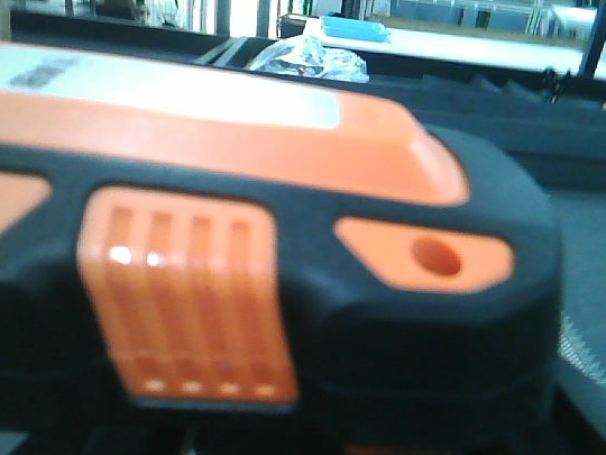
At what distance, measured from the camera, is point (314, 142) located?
0.248 feet

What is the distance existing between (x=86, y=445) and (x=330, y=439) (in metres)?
0.04

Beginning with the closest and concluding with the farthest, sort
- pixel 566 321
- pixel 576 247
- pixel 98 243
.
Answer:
pixel 98 243, pixel 566 321, pixel 576 247

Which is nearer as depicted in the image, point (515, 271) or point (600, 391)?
point (515, 271)

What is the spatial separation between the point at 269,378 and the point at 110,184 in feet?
0.09

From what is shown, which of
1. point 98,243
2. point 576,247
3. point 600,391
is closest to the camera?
point 98,243

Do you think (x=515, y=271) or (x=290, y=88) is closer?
(x=515, y=271)

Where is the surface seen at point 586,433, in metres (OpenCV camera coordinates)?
(0.039, 0.028, 0.076)

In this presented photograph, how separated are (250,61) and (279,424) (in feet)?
5.01

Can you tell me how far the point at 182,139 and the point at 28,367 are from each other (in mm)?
31

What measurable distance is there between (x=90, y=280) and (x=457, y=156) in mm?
51

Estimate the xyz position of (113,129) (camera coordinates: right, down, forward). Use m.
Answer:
(-0.024, -0.013, 0.071)

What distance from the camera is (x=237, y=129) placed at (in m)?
0.08

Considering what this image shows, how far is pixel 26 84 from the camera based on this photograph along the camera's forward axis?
0.268 feet

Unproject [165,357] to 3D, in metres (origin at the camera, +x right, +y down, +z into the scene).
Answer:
(-0.015, 0.014, 0.061)

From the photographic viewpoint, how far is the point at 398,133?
0.264 ft

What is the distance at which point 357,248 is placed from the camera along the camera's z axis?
0.198ft

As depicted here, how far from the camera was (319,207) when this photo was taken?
0.210ft

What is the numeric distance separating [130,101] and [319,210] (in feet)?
0.11

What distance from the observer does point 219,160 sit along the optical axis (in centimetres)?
6.9

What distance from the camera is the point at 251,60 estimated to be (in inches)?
59.45

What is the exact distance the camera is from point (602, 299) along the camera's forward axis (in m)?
0.47

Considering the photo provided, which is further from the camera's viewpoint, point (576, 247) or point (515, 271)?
point (576, 247)
